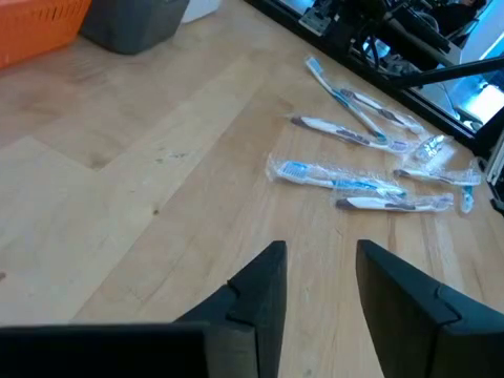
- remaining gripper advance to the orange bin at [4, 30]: 14 cm
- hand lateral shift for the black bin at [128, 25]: left: 15 cm
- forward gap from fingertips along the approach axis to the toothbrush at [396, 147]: 38 cm
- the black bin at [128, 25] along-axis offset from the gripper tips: 24 cm
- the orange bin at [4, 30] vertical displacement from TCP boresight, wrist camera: up: 8 cm
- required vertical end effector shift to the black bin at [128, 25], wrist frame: up: 9 cm
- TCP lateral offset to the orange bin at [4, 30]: left: 19 cm
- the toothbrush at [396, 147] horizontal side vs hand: right
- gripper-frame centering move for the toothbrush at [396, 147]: right: 14 cm and down: 5 cm
